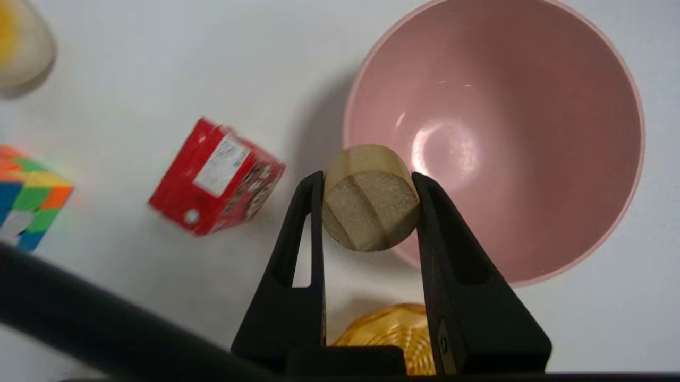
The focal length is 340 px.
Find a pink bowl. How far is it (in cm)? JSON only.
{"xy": [611, 222], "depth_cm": 16.8}
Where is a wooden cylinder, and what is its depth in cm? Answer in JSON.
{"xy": [369, 204], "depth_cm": 11.1}
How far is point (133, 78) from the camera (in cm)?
24.8
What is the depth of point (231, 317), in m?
0.246
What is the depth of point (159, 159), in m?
0.247
